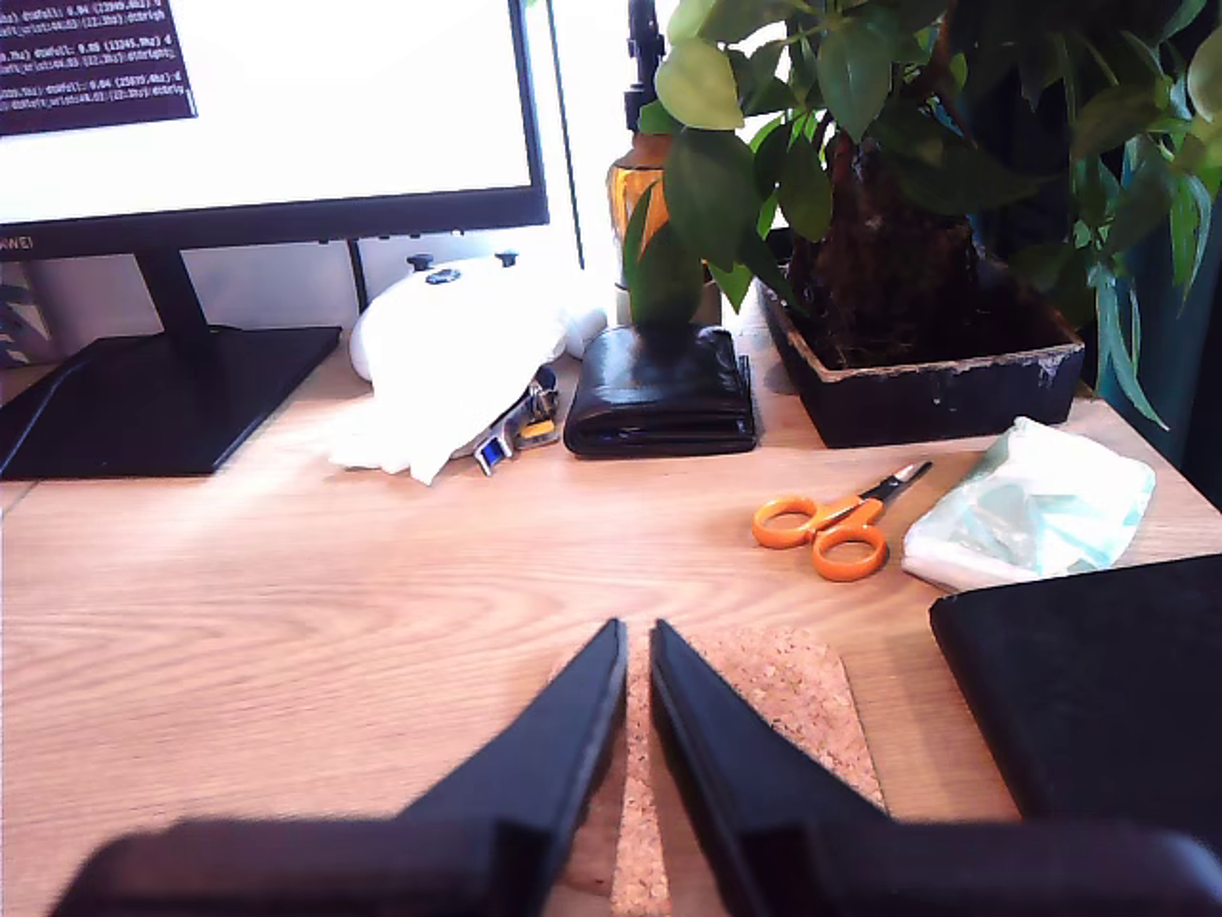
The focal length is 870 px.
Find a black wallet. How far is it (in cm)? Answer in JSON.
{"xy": [665, 392], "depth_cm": 42.9}
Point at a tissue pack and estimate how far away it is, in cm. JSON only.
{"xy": [1032, 503], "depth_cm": 32.4}
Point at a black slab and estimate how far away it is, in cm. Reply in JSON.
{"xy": [1089, 688], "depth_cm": 24.3}
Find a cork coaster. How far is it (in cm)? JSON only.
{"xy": [783, 698], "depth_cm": 27.6}
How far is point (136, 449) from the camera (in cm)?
47.0
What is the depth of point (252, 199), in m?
0.415
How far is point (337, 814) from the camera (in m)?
0.263
